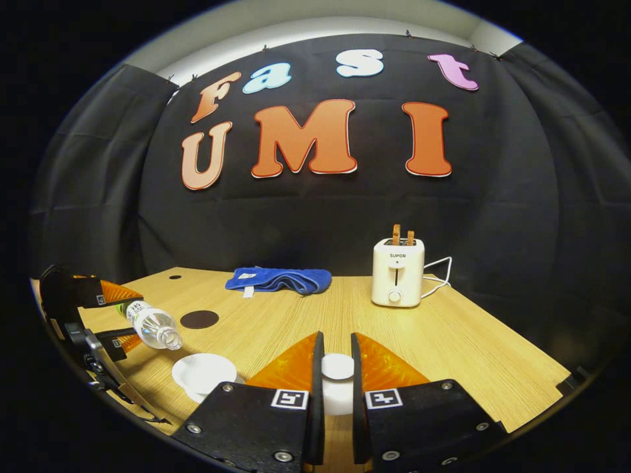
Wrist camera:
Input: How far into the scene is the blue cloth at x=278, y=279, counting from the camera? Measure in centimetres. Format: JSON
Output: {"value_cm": 66.1}
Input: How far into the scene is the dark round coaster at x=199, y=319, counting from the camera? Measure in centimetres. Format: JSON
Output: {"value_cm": 41.7}
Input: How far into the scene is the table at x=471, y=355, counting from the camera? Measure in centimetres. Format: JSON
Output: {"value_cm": 20.9}
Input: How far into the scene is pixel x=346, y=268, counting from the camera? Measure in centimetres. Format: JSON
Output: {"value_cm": 72.3}
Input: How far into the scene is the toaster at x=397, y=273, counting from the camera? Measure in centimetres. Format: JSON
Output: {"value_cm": 44.6}
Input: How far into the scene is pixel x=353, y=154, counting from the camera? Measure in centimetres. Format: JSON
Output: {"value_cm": 62.8}
